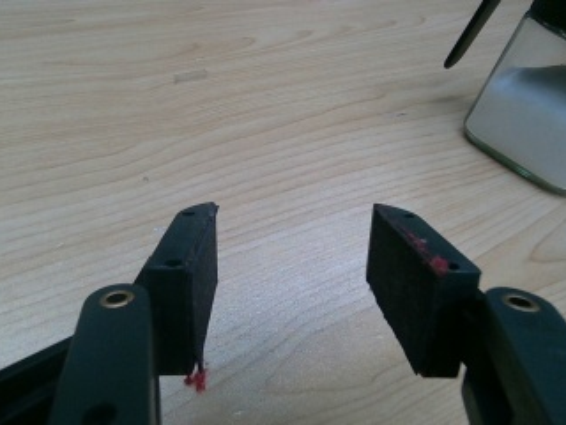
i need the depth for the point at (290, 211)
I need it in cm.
17.2 cm
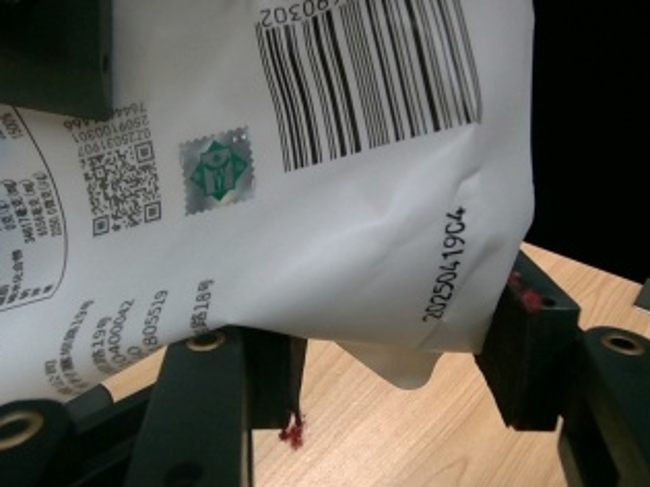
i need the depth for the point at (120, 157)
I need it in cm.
7.2 cm
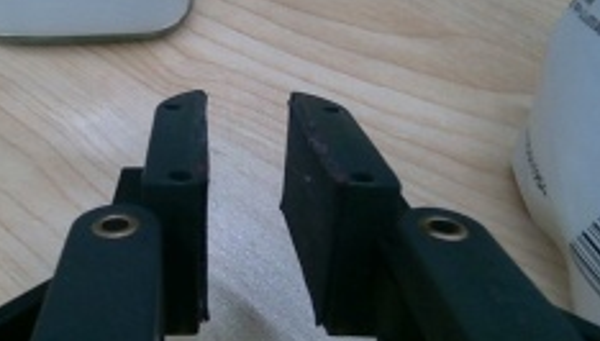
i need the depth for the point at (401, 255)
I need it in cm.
7.4 cm
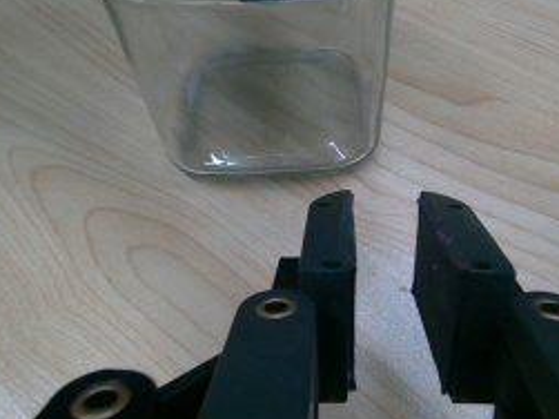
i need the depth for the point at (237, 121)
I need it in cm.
14.1 cm
